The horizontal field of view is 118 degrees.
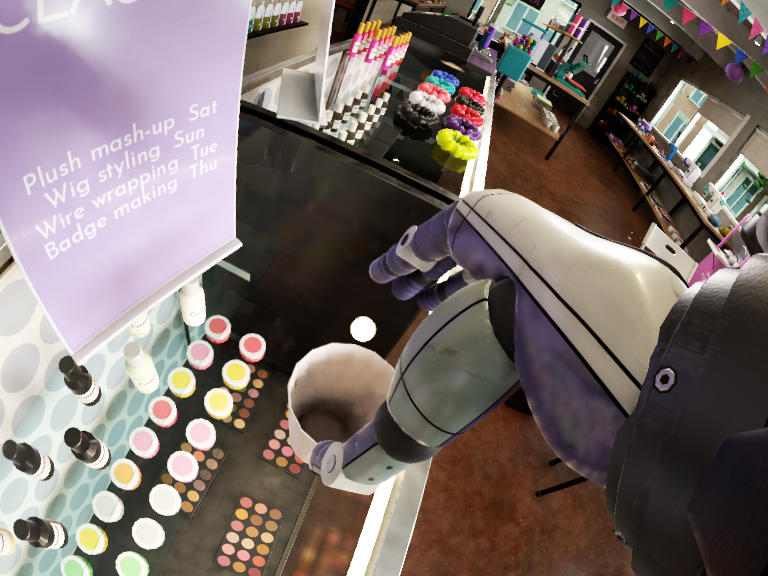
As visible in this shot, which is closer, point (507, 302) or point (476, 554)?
point (507, 302)

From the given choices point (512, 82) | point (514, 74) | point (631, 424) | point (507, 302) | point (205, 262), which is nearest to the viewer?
point (631, 424)

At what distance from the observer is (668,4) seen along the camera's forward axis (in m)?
2.168

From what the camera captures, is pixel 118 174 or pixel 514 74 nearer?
pixel 118 174

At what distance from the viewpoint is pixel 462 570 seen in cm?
104.1

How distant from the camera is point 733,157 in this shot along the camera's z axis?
9.908 feet

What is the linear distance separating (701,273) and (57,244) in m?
4.154

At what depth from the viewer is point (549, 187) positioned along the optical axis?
3.344 m

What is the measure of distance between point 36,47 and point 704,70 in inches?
291.50

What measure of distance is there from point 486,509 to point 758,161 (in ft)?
15.684

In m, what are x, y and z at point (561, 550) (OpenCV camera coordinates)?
(0.747, 1.105, 1.176)

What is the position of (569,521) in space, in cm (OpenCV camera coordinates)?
(81.4, 102.4, 127.5)

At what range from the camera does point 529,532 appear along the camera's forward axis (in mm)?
1201

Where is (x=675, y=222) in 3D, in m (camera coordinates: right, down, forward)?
(3.942, -0.886, 3.927)

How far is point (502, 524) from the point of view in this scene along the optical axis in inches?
47.14

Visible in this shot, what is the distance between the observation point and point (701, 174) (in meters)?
3.583

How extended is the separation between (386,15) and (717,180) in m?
5.242

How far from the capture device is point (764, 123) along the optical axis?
8.118 feet

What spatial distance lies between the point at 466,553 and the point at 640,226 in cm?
448.9

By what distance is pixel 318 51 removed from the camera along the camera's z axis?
61.0cm

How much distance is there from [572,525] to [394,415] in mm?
1752

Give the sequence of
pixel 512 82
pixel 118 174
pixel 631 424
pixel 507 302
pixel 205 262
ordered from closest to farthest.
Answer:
pixel 631 424 < pixel 507 302 < pixel 118 174 < pixel 205 262 < pixel 512 82

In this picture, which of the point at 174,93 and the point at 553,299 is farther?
the point at 174,93
